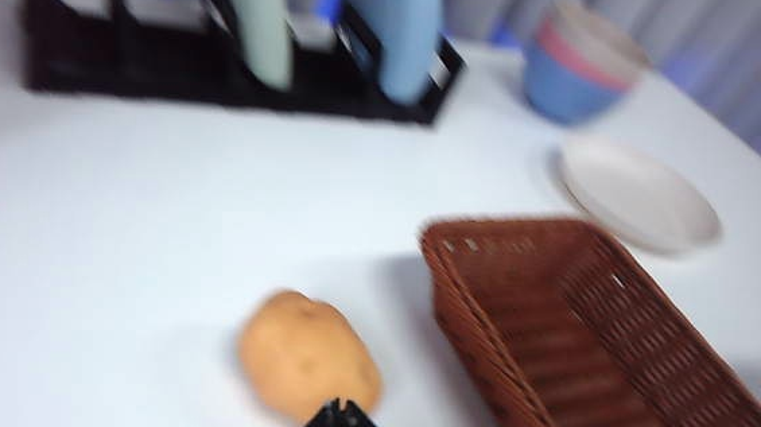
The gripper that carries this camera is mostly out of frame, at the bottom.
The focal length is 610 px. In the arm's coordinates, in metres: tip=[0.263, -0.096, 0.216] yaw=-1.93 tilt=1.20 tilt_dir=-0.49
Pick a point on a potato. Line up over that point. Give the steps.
Potato: at (306, 357)
Spot straight below the gripper: below the image
Error right in the image ≈ 0.025 m
Error up in the image ≈ 0.138 m
Image right, in the arm's axes = (cos(yaw), sin(yaw)) = (cos(-1.93), sin(-1.93)) = (-0.352, -0.936)
Image up, in the arm's axes = (-sin(yaw), cos(yaw)) = (0.936, -0.352)
Move = error right × image right + error up × image up = 0.025 × (-0.352, -0.936) + 0.138 × (0.936, -0.352) = (0.120, -0.072) m
Target = tip + move = (0.263, -0.096) + (0.120, -0.072) = (0.383, -0.168) m
Length of the move = √(0.120² + (-0.072)²) = 0.140 m
Lined up to begin with (within 0.02 m)? 0.140 ≥ 0.02, so no
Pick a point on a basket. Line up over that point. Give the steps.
Basket: at (598, 365)
Spot straight below the gripper: below the image
Error right in the image ≈ 0.252 m
Error up in the image ≈ 0.215 m
Image right, in the arm's axes = (cos(yaw), sin(yaw)) = (cos(-1.93), sin(-1.93)) = (-0.352, -0.936)
Image up, in the arm's axes = (-sin(yaw), cos(yaw)) = (0.936, -0.352)
Move = error right × image right + error up × image up = 0.252 × (-0.352, -0.936) + 0.215 × (0.936, -0.352) = (0.113, -0.312) m
Target = tip + move = (0.263, -0.096) + (0.113, -0.312) = (0.376, -0.408) m
Length of the move = √(0.113² + (-0.312)²) = 0.332 m
Lined up to begin with (within 0.02 m)? 0.332 ≥ 0.02, so no
